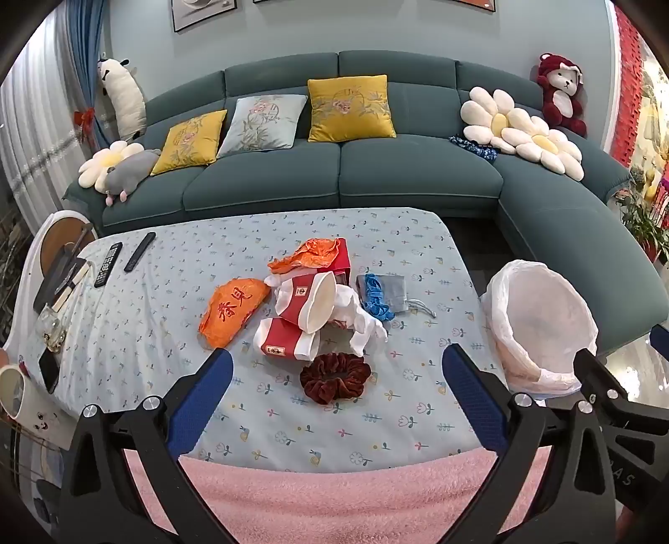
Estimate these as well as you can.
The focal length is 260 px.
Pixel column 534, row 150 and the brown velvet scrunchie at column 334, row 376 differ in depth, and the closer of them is the brown velvet scrunchie at column 334, row 376.
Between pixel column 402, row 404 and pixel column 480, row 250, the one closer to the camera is pixel column 402, row 404.
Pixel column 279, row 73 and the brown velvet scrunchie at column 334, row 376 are 157.6 cm apart.
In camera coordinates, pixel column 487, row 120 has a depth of 109.2 cm.
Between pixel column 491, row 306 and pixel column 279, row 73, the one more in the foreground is pixel column 491, row 306.
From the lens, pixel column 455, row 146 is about 104.1 cm away.
